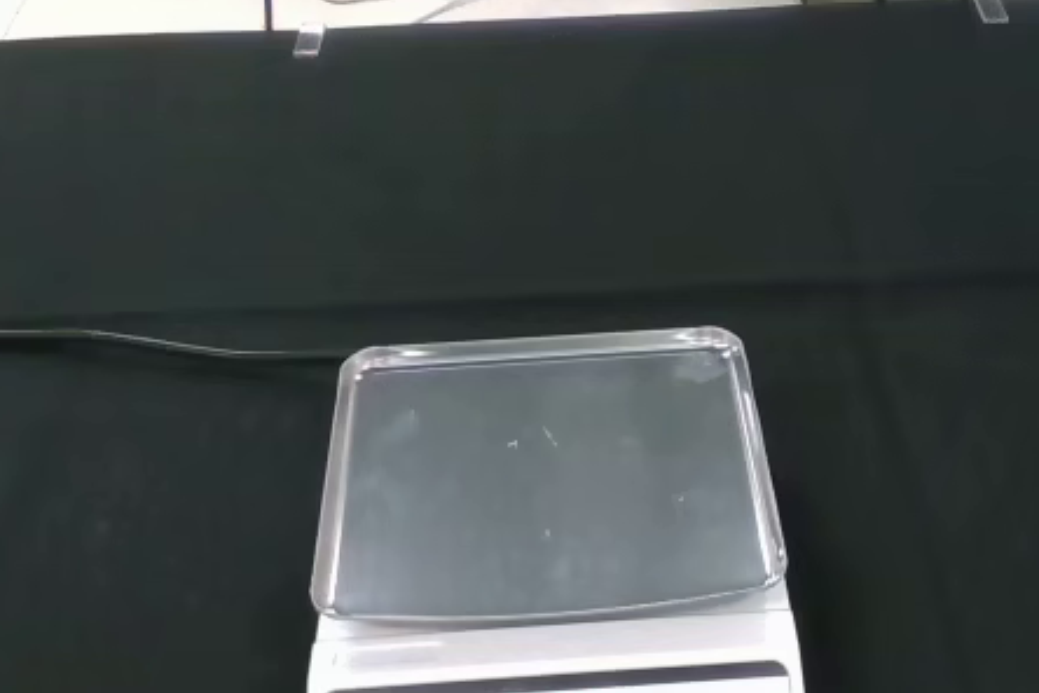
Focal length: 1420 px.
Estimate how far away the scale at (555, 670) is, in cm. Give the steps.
Actual span ~ 18.2 cm
Edges: (320, 627), (787, 593)
Span in pixels = sqrt((787 - 320)**2 + (627 - 593)**2) = 468 px
Distance = focal length * actual span / span in pixels = 1420 * 18.2 / 468 = 55.2 cm
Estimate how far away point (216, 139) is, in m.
0.933
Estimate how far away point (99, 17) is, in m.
2.713
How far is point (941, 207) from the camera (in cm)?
86.5
